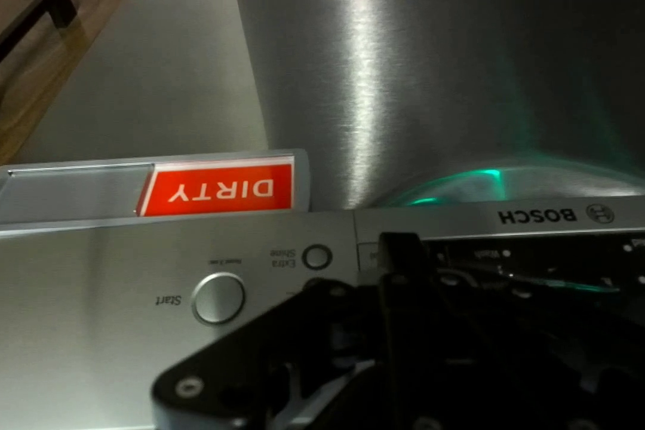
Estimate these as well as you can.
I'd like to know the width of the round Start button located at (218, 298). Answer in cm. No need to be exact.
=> Just about 2 cm.
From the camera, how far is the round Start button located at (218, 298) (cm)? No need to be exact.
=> The depth is 18 cm.
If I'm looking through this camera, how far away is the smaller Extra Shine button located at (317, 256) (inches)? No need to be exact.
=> The smaller Extra Shine button located at (317, 256) sits about 8 in away.
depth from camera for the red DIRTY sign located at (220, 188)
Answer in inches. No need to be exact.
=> 9 in, roughly.
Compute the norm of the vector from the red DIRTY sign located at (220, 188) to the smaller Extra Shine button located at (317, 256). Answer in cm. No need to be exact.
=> Somewhere around 7 cm.
